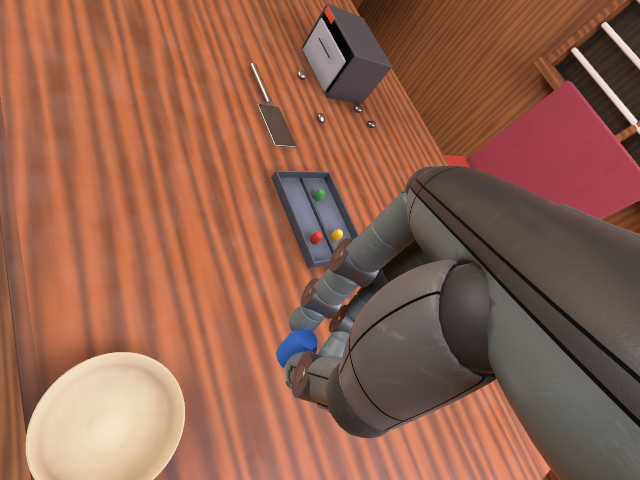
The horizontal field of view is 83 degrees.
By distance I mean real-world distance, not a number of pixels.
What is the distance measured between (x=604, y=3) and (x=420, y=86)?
1143 millimetres

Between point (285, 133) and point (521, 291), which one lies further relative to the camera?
point (285, 133)

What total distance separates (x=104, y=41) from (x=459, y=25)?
2581mm

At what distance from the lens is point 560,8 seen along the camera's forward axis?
6.761 ft

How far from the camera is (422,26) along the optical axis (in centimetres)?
273.0

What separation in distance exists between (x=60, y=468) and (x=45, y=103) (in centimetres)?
46.3

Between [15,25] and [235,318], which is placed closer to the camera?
[235,318]

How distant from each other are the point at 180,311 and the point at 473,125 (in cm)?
254.5

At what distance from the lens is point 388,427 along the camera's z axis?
110 mm

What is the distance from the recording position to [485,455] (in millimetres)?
628

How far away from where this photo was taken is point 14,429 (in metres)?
0.90

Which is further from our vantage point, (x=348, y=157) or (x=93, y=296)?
(x=348, y=157)

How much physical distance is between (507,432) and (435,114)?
2471 mm

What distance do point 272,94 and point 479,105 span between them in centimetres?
212.4

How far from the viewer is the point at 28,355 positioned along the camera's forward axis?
0.37 metres

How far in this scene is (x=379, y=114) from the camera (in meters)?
1.03

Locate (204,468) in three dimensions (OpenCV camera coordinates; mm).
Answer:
(-128, 253, 403)

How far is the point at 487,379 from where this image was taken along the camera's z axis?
0.09 m

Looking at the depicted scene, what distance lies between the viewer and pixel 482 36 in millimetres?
2404

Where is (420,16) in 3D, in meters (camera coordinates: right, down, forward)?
(0.755, -1.680, 2.734)

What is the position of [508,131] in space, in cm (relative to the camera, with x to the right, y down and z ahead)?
(82.8, -47.6, 159.7)

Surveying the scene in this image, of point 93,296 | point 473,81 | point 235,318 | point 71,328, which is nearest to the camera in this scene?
point 71,328

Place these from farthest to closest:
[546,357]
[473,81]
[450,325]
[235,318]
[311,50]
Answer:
[473,81]
[311,50]
[235,318]
[450,325]
[546,357]
